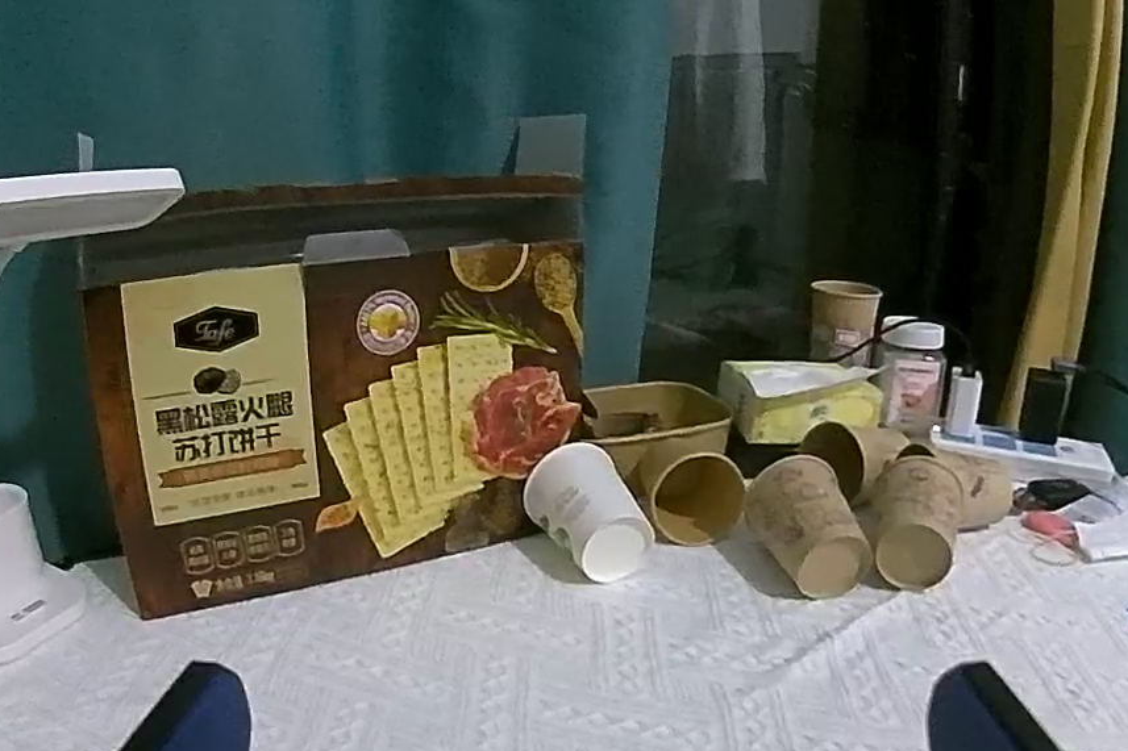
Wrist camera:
wondering how long the cup near (577, 495) is
(in inches) Just the number.
4.0
Would the cup near (577, 495) go between two walls 5 inches apart? (yes/no)
yes
I'd like the distance from the camera to the cracker box near (328, 376). (in inches) Just the number.
19.2
